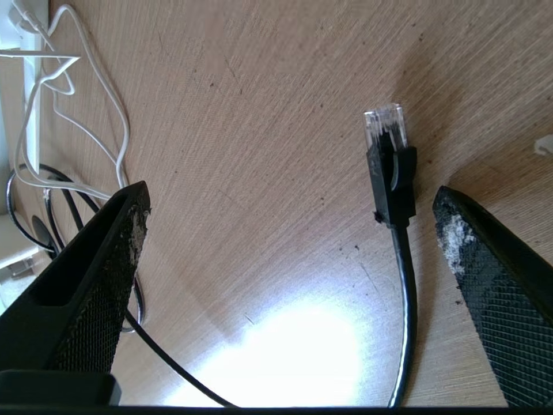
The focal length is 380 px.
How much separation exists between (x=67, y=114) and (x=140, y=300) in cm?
19.9

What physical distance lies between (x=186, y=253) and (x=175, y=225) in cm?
2.4

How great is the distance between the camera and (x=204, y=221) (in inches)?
9.86

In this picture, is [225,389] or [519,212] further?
[225,389]

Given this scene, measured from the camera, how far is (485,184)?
0.128 m

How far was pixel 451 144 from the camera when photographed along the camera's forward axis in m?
0.130

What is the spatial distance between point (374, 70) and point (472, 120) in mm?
38

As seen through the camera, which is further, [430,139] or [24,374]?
[430,139]

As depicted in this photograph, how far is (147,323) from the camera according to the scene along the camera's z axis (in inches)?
16.09

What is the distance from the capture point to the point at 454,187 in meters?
0.135

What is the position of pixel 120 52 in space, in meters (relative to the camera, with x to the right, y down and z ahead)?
(-0.103, -0.102, 0.243)

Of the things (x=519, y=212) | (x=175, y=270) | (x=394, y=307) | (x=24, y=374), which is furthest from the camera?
(x=175, y=270)

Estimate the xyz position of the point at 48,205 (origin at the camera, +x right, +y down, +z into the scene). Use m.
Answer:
(-0.296, -0.003, 0.472)

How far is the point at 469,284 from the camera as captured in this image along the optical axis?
0.358ft

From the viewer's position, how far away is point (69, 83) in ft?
0.992

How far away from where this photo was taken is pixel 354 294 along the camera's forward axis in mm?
186

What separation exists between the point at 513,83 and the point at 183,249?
23.3 cm

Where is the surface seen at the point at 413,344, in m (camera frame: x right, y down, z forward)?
(0.061, 0.061, 0.167)

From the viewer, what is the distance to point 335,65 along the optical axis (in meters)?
0.148

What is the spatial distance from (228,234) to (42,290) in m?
0.163

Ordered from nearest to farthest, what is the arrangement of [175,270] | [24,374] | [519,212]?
1. [24,374]
2. [519,212]
3. [175,270]

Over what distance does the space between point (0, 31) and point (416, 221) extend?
1.147 feet

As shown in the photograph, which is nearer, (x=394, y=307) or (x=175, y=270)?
(x=394, y=307)
